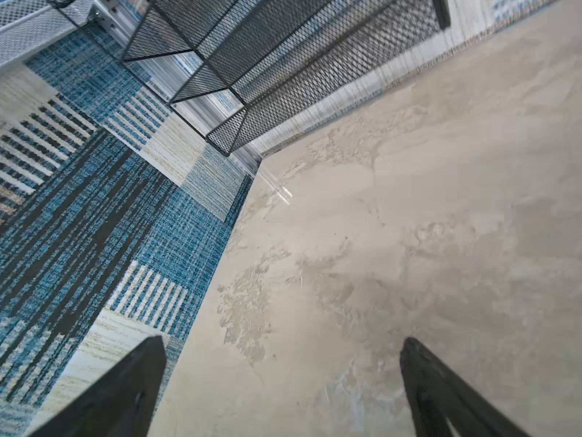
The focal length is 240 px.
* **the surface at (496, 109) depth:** 9 in
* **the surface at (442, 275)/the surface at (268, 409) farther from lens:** the surface at (268, 409)
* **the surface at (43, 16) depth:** 12 in
